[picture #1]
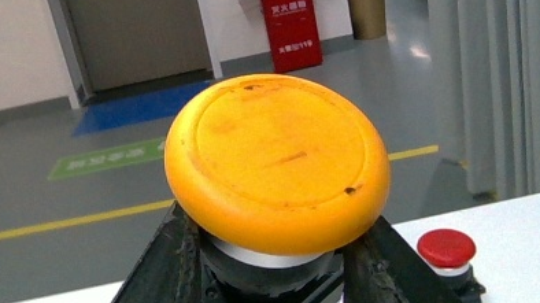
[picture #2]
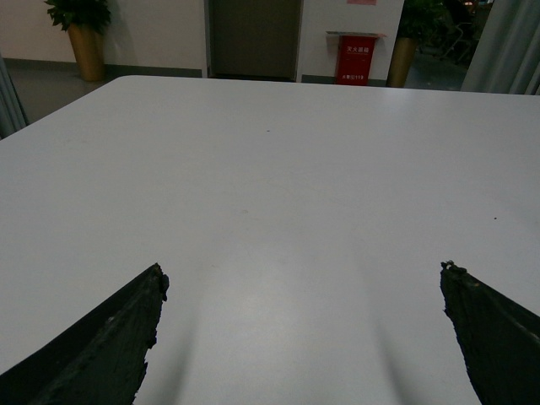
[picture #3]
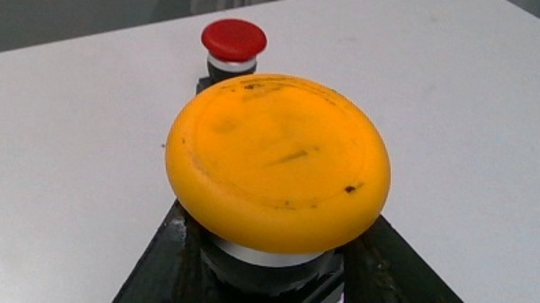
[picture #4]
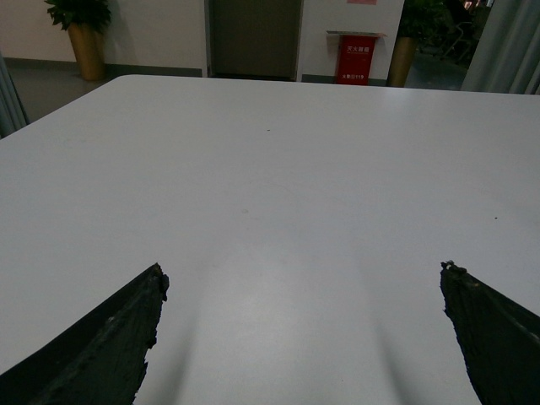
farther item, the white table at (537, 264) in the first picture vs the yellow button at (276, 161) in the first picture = white table
